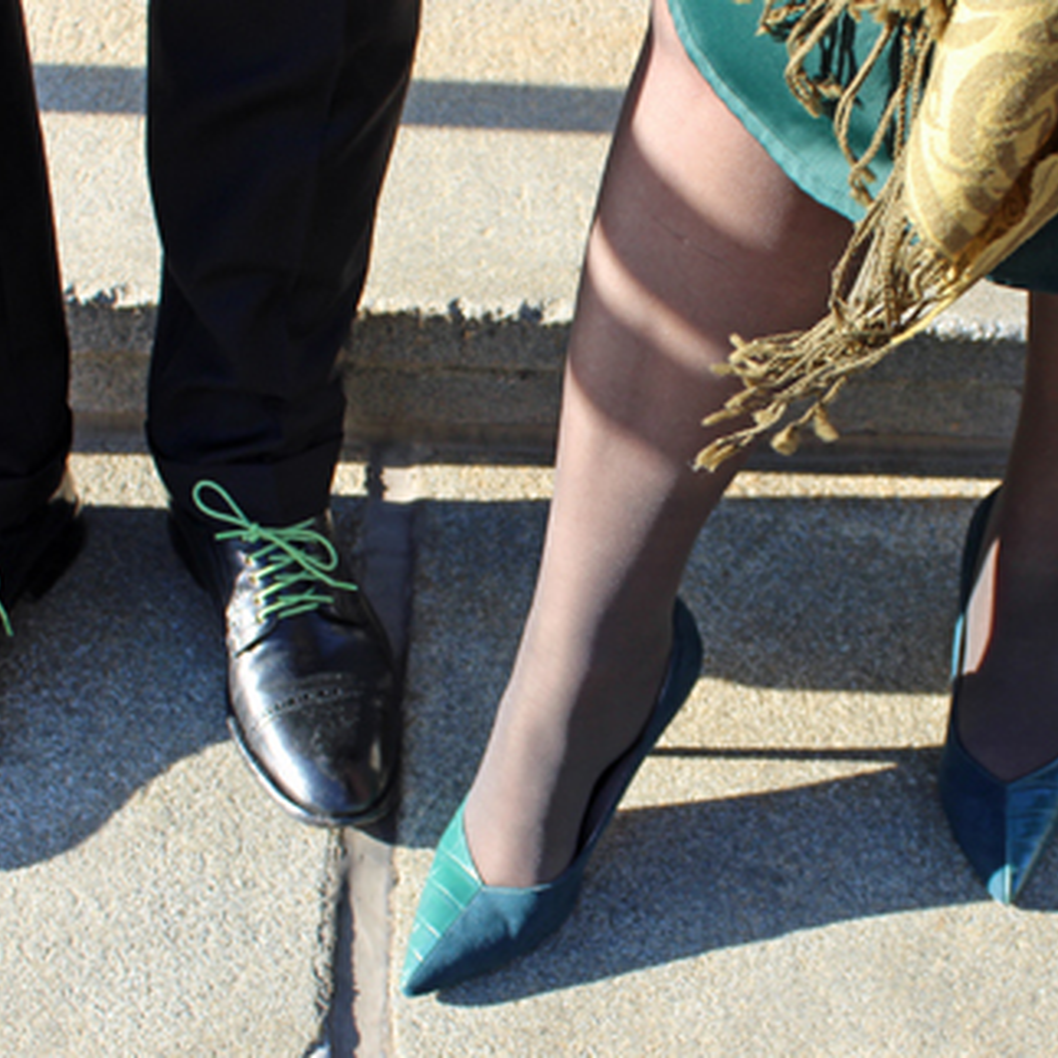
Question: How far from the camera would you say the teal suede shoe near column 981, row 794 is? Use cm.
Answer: about 86.9cm

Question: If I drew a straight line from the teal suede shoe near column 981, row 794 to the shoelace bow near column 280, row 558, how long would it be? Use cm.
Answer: about 38.9cm

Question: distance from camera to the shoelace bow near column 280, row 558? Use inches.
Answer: about 35.9in

